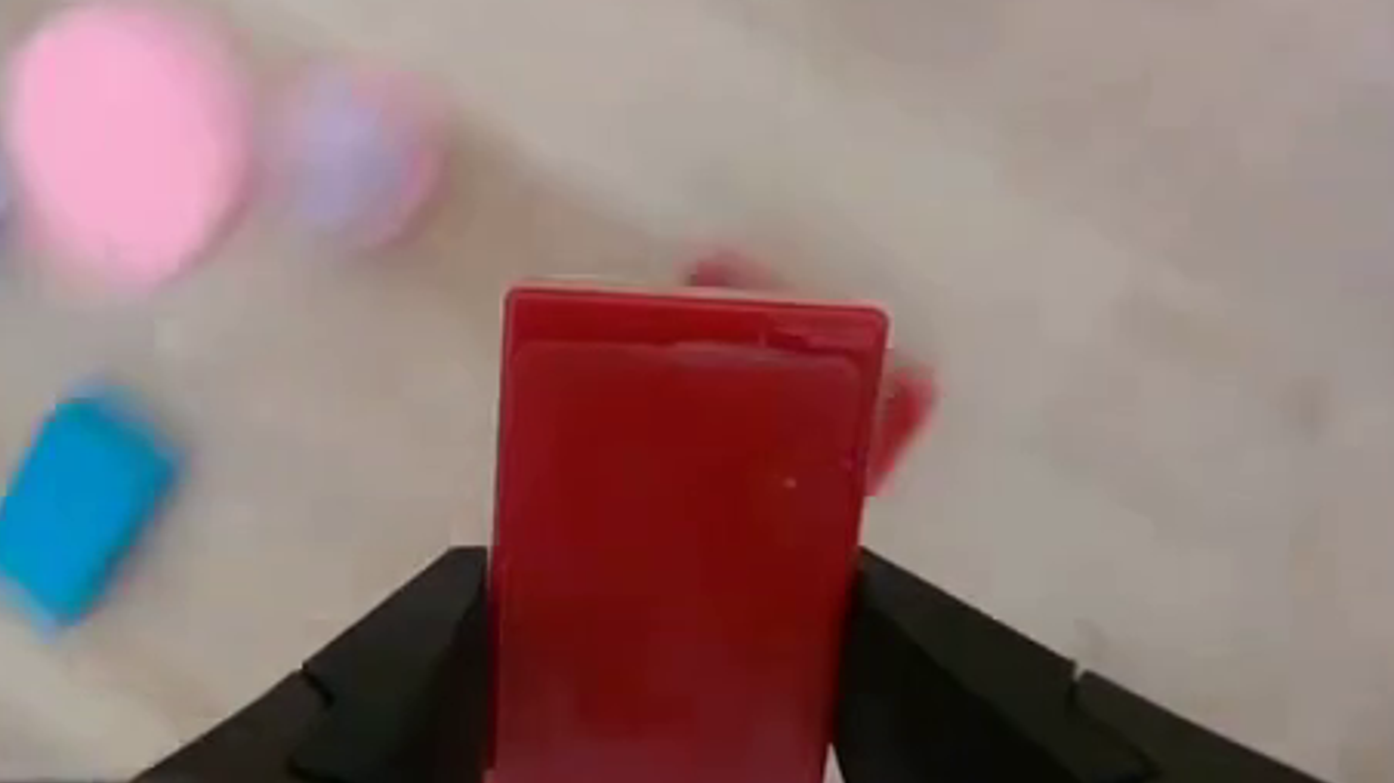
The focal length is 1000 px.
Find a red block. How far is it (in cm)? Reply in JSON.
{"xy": [689, 405], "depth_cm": 8.8}
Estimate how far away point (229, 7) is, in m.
0.249
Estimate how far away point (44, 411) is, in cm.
28.4
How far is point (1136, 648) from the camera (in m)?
0.243
